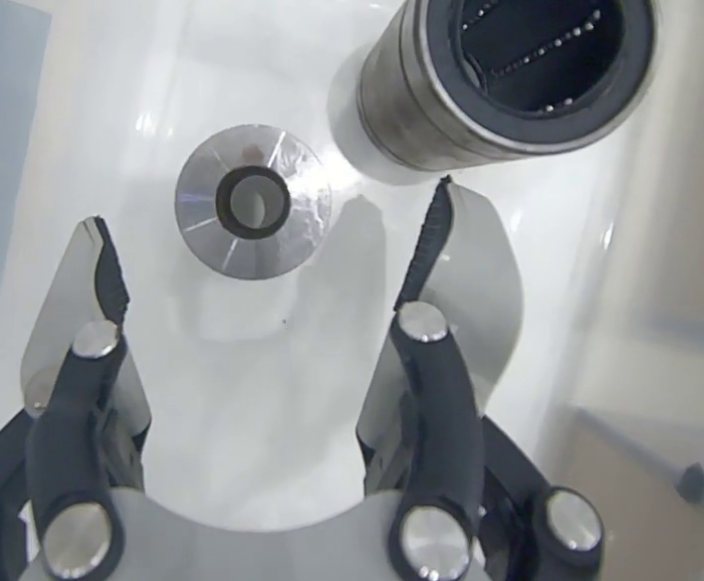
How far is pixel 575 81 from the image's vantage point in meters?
0.105

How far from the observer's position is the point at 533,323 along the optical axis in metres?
0.182

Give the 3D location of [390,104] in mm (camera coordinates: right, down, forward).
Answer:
(10, -47, 119)

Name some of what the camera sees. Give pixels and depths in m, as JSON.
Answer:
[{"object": "small conical metal bushing", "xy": [253, 199], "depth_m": 0.111}, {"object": "steel cylindrical bearing", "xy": [508, 51], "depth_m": 0.122}]

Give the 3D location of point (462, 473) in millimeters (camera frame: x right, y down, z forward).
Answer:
(15, 25, 74)

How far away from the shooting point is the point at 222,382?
0.557 feet

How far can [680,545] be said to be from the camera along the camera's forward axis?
0.137 m

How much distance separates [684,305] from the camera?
152mm

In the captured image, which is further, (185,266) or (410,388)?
(185,266)

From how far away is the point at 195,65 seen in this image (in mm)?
146

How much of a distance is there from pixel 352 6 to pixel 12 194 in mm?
134

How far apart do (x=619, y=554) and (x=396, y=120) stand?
5.55 inches

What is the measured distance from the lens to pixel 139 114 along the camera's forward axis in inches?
5.74

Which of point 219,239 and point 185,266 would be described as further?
point 185,266

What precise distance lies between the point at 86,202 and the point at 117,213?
0.011 meters

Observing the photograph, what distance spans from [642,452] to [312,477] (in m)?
0.105

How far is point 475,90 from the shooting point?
94 mm
